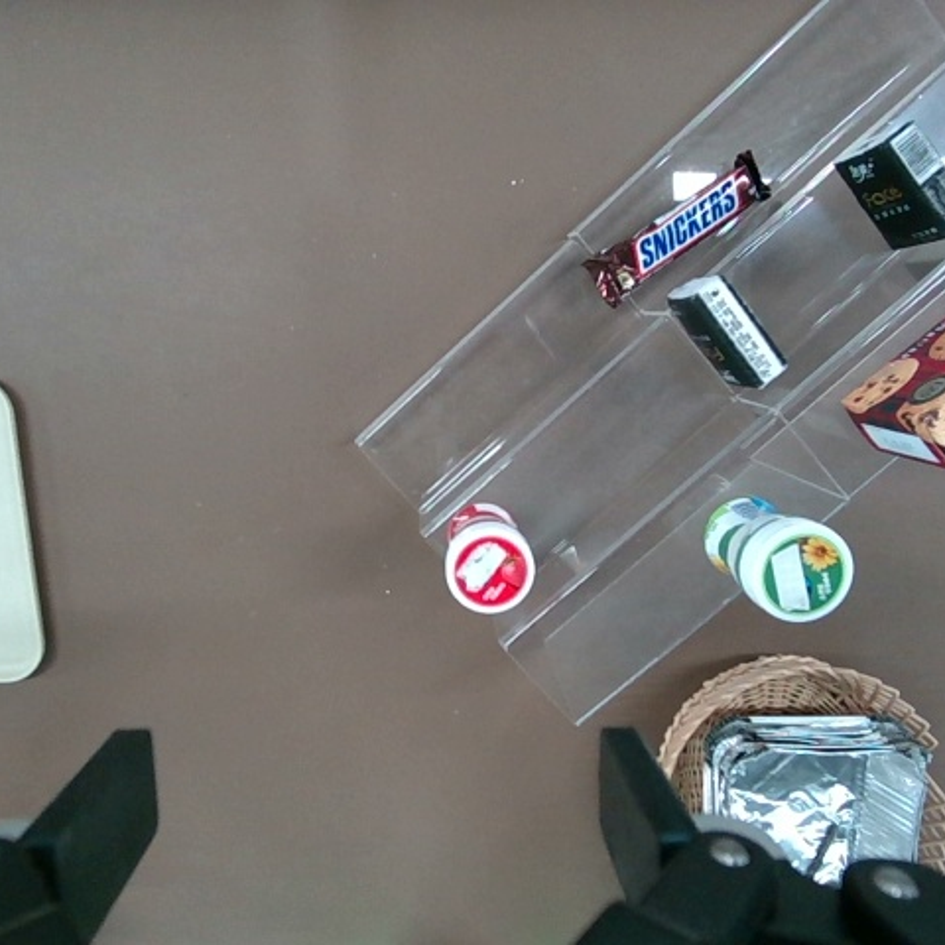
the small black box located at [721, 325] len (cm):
7
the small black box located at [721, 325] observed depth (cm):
43
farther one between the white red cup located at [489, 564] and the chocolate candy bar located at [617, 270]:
chocolate candy bar
